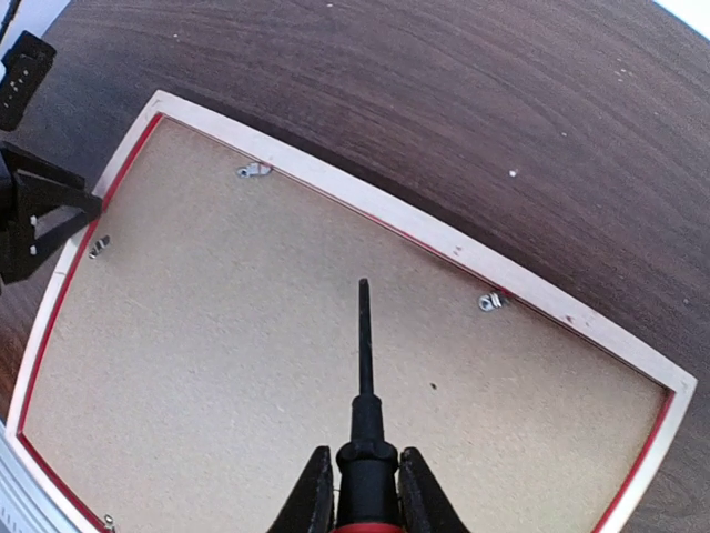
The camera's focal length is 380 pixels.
How far apart are the spot at pixel x=387, y=300 and the spot at pixel x=639, y=167 in real space, point to point in cm? A rough figure will do. Write numbers in words.
twenty-one centimetres
What's the z-distance of the spot at pixel x=416, y=402 from the camera in cm? A rough figure will do. Write numbers in words.
twenty centimetres
Depth to the spot at pixel x=557, y=86, please. [cm] A rough figure will do. Write numbers in words.
twenty-three centimetres
